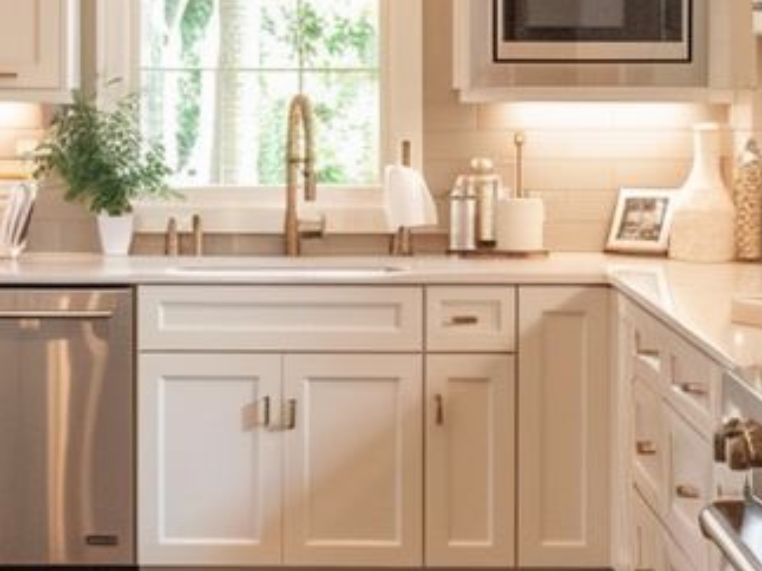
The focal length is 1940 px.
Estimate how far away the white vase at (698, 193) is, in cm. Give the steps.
Edges: (703, 120), (703, 265)
Physical size ≈ 38.9 cm
Apparent size = 265 - 120 = 145 px
Distance = focal length · physical size / apparent size = 1940 · 38.9 / 145 = 520.5 cm
